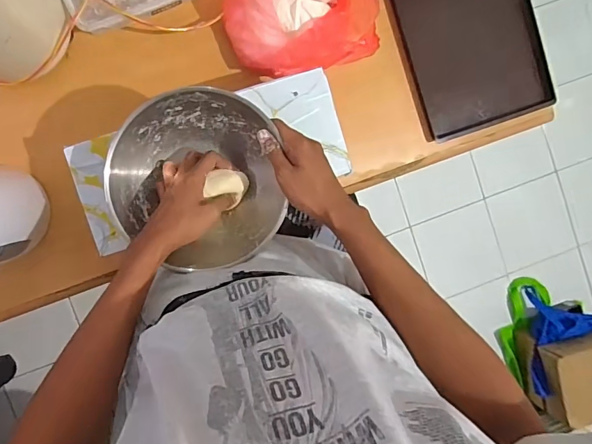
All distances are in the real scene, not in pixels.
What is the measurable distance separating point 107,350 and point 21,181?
325mm

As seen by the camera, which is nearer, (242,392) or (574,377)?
(242,392)

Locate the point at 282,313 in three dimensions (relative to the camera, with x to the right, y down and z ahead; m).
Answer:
(-0.013, 0.077, 0.375)

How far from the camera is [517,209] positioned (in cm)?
172.5

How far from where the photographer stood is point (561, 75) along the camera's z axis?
1967mm

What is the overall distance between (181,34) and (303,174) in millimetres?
382

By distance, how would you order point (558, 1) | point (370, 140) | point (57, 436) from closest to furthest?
1. point (57, 436)
2. point (370, 140)
3. point (558, 1)

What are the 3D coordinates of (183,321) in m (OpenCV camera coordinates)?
(-0.104, 0.090, 0.391)

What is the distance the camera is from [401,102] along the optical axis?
2.562ft

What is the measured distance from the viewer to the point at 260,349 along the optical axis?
1.146 ft

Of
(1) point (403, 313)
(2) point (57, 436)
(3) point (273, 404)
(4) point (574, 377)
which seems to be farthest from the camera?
(4) point (574, 377)

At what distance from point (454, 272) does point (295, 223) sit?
1436 mm

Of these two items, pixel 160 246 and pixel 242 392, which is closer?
pixel 242 392

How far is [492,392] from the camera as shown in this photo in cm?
40.6

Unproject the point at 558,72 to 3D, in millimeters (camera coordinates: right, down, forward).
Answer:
(1136, -663, 1979)

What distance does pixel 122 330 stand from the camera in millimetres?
431

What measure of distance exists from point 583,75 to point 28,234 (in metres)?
2.15

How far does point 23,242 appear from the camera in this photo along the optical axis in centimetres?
59.6

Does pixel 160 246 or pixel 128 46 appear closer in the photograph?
pixel 160 246

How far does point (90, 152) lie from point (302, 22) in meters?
0.41

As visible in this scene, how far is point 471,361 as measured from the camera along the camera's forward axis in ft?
1.40

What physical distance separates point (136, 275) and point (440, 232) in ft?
5.40

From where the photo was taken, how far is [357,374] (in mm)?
298
